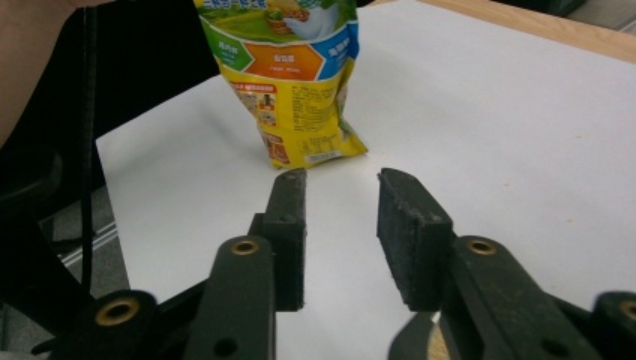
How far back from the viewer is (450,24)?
43.5cm

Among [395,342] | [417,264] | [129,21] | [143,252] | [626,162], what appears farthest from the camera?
[129,21]

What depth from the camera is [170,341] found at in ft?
0.20

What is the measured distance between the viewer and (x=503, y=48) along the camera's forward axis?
377mm

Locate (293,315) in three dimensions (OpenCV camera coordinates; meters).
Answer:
(-0.018, 0.099, 0.237)

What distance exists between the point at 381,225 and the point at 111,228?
4.770 feet

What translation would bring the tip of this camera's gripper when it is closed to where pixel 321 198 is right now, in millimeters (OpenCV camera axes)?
(-5, 11, 186)

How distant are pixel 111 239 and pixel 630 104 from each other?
1.47 m

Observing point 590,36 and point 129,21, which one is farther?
point 129,21

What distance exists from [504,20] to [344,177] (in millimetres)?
345

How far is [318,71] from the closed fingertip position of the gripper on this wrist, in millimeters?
152

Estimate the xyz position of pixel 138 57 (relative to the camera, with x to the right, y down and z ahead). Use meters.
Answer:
(-0.500, -0.341, 0.907)

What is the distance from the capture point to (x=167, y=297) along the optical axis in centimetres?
26.8

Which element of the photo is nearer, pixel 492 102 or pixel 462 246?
pixel 462 246

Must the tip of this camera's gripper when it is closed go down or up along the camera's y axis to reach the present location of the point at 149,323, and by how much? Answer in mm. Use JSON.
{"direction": "down", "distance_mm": 18}

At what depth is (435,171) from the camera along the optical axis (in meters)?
0.29

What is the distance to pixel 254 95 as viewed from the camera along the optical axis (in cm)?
27.4

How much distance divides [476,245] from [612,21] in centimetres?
200.0

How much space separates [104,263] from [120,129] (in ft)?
3.21

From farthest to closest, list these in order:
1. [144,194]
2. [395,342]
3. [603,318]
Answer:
[144,194]
[395,342]
[603,318]

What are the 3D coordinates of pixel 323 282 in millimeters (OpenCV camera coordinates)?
(4, 78, 247)

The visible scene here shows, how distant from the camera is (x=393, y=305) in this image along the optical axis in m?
0.23

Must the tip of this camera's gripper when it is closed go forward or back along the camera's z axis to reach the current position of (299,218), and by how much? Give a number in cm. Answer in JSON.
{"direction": "back", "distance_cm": 3.3}

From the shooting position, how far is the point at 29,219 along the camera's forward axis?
0.34m

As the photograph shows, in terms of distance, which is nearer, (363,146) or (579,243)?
(579,243)

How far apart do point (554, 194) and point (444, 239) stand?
233mm

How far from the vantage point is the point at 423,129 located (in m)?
0.32
